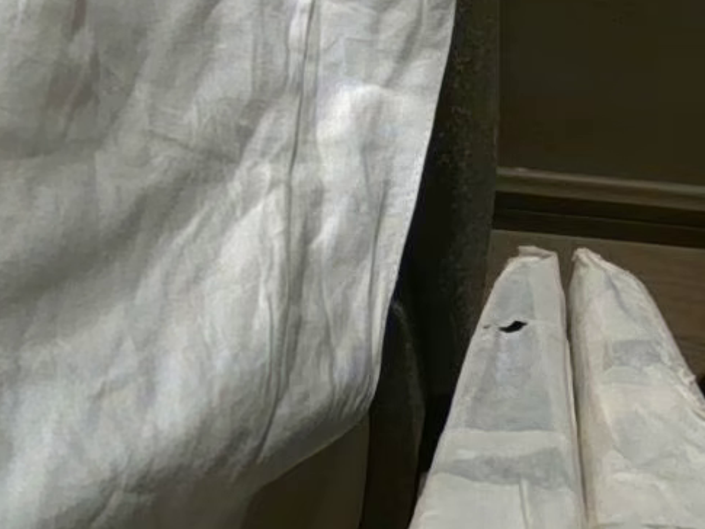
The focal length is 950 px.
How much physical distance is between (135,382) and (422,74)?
10.5cm

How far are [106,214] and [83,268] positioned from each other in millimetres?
13

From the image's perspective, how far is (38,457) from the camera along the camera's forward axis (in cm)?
18.3

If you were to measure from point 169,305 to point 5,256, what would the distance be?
1.42 inches

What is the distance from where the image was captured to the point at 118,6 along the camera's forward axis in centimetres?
21.4

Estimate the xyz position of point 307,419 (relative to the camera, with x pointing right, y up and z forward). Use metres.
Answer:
(-0.010, -0.037, 0.228)

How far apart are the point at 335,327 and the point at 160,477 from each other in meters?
0.056

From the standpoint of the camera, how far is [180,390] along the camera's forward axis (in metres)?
0.204

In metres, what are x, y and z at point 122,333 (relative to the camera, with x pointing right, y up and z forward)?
(-0.045, -0.014, 0.198)

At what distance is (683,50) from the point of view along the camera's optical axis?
726 mm

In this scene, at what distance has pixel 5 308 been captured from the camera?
183 millimetres

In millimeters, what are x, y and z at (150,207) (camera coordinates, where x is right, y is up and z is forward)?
(-42, 12, 213)

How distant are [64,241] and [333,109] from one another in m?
0.082

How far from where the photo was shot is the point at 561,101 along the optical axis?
79.9 cm

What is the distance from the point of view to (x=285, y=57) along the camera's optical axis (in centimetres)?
24.5

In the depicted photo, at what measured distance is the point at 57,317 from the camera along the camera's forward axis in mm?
190

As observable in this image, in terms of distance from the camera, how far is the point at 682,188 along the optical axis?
2.952ft
